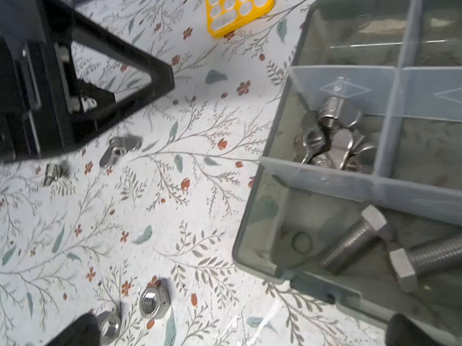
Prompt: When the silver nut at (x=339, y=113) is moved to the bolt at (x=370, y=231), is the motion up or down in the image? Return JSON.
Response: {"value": "down"}

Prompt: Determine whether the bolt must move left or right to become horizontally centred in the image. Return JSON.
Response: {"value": "left"}

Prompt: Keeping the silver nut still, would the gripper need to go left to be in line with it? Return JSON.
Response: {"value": false}

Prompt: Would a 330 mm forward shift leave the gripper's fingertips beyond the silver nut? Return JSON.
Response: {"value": true}

